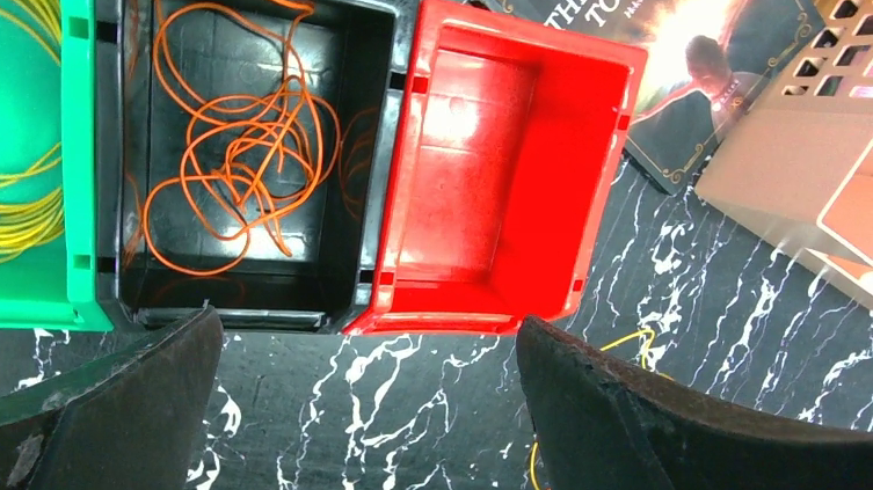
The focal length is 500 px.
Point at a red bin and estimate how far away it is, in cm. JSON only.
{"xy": [519, 87], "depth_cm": 30.7}
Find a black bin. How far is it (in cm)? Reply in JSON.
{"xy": [300, 292], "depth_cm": 29.2}
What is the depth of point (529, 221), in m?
0.310
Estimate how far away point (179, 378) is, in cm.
10.9
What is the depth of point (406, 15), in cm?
20.3
